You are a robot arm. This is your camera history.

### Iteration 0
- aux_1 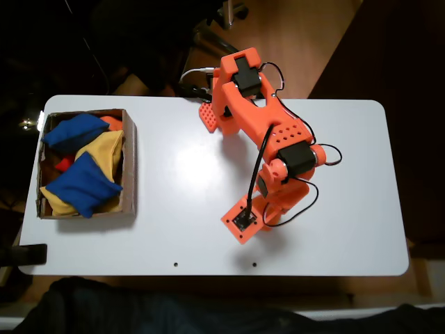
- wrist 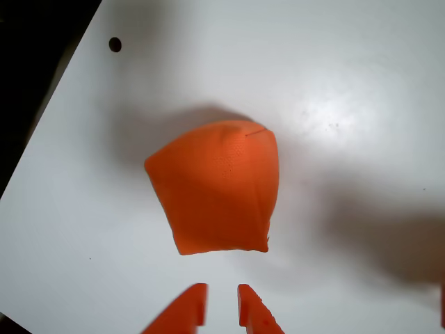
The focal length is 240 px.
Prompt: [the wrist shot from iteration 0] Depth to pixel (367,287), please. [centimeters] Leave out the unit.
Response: 18.4

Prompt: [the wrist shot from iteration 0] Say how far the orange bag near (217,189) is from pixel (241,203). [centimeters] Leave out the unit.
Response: 1.2


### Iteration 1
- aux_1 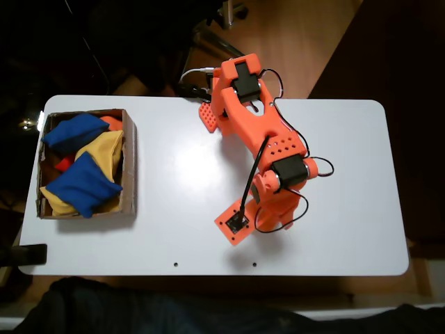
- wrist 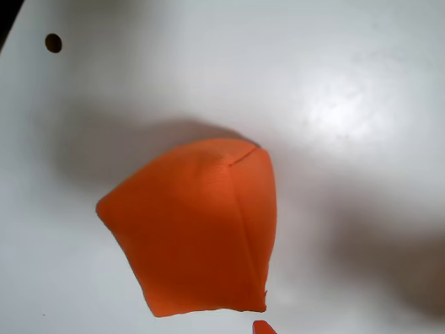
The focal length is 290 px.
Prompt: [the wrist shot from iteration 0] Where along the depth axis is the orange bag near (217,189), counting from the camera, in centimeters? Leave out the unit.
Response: 10.7

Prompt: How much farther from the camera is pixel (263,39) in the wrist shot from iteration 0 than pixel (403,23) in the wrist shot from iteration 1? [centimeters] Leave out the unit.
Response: 2.5

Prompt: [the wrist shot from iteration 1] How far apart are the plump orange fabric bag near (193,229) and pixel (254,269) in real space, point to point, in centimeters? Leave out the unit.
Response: 2.6

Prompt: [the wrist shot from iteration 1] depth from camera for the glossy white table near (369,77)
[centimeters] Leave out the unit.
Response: 13.5

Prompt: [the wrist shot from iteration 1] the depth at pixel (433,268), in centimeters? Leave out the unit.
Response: 15.9

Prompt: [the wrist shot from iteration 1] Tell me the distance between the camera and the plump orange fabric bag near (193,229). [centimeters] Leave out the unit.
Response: 10.0

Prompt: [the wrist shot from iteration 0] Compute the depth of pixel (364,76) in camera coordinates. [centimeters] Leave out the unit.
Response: 14.0

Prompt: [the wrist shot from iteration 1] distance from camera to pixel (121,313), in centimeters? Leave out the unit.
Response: 22.1

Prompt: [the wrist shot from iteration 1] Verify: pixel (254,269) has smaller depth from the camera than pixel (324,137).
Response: yes

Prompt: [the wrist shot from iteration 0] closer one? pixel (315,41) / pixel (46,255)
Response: pixel (315,41)

